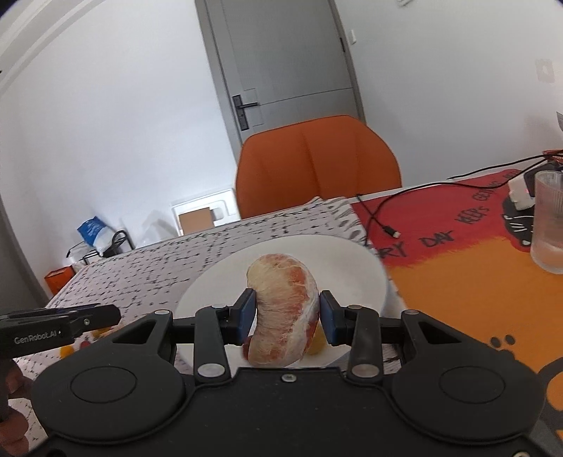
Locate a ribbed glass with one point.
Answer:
[549, 225]

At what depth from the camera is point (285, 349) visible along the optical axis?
10.9 cm

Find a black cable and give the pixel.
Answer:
(390,231)

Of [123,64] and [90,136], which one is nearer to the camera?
[123,64]

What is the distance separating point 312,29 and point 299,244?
5.421 ft

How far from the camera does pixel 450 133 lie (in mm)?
759

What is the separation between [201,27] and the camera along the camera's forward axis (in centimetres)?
123.3

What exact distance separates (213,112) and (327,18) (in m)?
0.985

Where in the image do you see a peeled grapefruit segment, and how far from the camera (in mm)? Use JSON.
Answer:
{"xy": [283, 313], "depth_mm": 119}

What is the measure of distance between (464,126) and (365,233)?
2.173 feet

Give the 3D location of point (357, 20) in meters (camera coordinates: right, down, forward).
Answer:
(0.376, -1.168, 1.063)

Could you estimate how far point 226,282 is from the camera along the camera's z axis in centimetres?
29.3

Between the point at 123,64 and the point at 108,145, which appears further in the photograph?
the point at 108,145

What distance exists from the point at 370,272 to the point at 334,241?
0.070 m

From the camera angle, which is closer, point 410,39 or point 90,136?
point 410,39

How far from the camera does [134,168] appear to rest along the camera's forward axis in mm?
1599

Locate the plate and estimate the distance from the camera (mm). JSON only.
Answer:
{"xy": [355, 267], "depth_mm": 251}

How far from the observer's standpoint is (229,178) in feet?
5.535

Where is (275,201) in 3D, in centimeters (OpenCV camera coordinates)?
(-3.8, -8.3, 71.9)

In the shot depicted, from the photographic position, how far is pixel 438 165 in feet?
2.971

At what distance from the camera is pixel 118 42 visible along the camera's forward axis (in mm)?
1188
